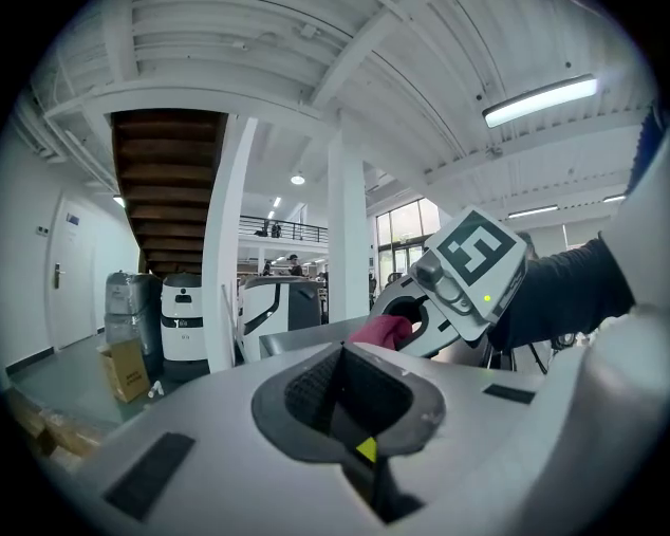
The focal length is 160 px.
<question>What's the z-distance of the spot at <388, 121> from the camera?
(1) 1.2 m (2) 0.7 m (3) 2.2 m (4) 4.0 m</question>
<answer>(1)</answer>
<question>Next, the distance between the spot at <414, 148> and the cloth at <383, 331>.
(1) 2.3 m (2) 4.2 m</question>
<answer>(1)</answer>
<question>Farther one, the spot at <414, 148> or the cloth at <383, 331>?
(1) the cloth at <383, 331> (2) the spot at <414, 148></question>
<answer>(2)</answer>
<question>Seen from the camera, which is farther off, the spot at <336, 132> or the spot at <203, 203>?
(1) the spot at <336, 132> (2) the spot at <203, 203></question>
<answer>(2)</answer>
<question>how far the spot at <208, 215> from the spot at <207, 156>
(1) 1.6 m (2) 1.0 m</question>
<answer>(2)</answer>
